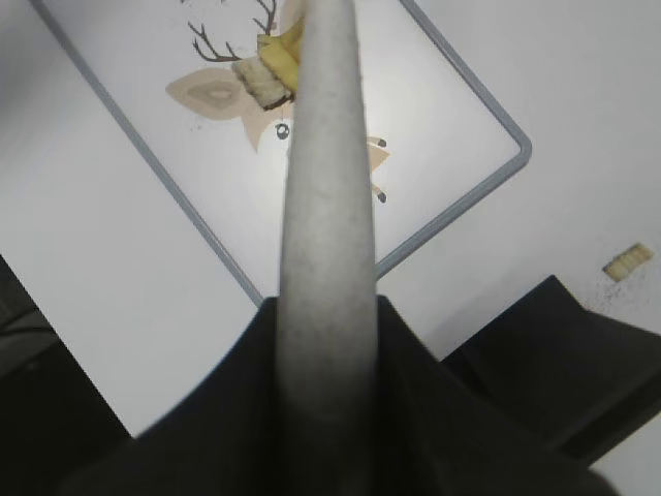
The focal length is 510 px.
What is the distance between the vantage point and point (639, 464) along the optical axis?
0.349m

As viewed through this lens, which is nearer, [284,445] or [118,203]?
[284,445]

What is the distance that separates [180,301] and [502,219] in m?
0.250

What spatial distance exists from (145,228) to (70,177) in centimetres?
7.5

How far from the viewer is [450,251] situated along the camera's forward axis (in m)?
0.369

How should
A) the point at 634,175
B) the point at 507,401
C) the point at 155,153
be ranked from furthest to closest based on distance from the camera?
1. the point at 155,153
2. the point at 634,175
3. the point at 507,401

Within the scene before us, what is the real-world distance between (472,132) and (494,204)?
0.053 meters

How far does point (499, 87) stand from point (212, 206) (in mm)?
228

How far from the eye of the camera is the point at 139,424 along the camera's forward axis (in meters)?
0.399

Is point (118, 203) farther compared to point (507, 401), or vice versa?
point (118, 203)

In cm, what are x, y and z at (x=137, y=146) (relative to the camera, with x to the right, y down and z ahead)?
(-15.2, -6.4, 39.9)

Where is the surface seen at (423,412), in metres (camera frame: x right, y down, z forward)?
(0.013, 0.026, 0.072)

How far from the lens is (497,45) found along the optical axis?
0.363 m

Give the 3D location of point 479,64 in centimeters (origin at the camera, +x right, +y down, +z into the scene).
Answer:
(10.5, -11.7, 36.4)

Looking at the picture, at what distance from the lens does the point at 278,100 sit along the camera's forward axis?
0.378m

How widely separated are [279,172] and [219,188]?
0.048 m

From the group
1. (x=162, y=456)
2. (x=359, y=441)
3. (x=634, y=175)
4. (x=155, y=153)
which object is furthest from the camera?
(x=155, y=153)

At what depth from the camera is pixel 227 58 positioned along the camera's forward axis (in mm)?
387

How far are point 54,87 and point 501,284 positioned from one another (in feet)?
1.243

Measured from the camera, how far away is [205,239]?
0.392 m

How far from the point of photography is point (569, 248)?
1.170ft

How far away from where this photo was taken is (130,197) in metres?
0.400
